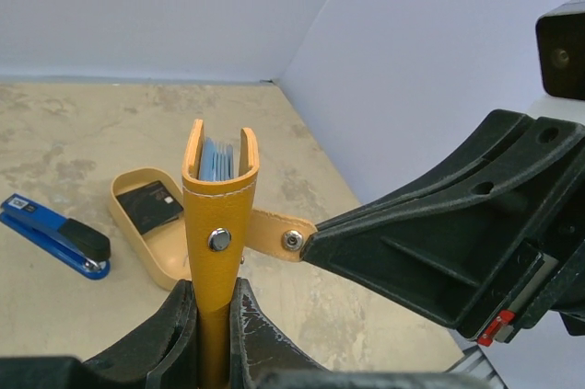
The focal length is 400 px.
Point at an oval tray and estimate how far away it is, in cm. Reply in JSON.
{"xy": [158, 265], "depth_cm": 51.1}
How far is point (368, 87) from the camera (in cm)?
80.9
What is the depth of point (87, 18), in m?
0.645
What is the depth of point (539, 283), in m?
0.167
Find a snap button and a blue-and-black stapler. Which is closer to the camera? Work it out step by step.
Snap button: at (219, 240), depth ≈ 10.4 cm
Blue-and-black stapler: at (55, 235), depth ≈ 47.4 cm
Depths: 10.4 < 47.4
Closer to the camera: snap button
